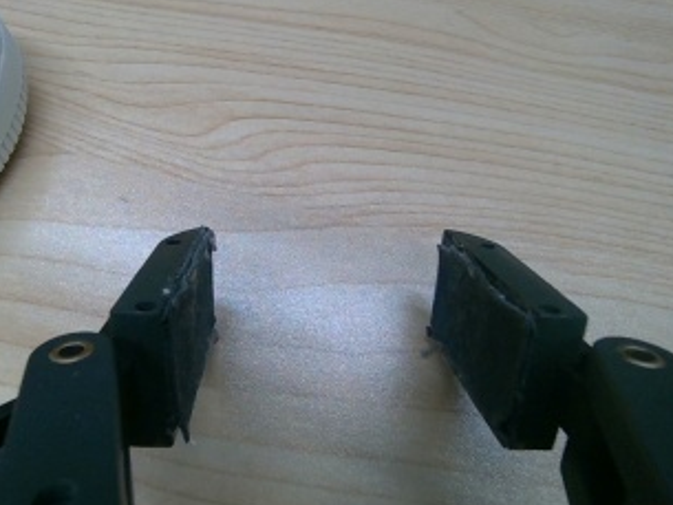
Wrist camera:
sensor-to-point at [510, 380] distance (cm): 7.3
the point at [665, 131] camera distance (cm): 14.9
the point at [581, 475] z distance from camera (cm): 6.9
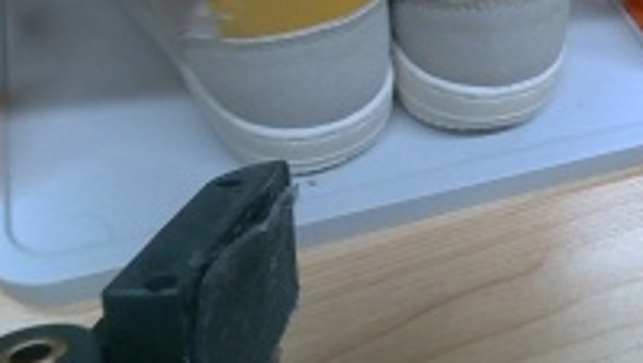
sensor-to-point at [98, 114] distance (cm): 24.0
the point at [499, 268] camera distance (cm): 21.3
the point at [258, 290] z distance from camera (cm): 8.9
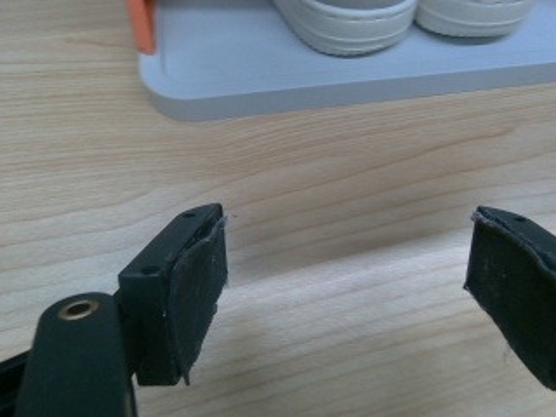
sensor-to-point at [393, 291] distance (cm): 12.5
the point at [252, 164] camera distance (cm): 15.2
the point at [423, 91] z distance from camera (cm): 16.8
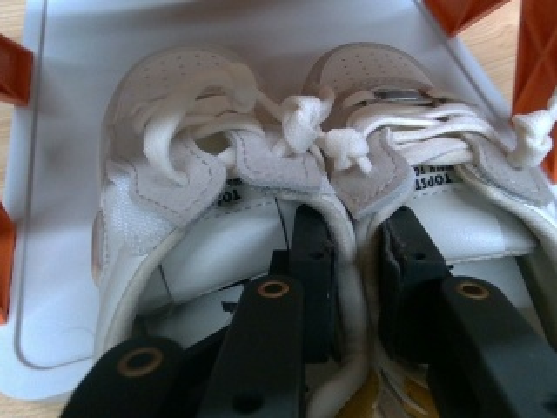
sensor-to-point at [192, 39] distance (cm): 22.4
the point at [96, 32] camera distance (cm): 22.9
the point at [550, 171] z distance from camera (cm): 16.1
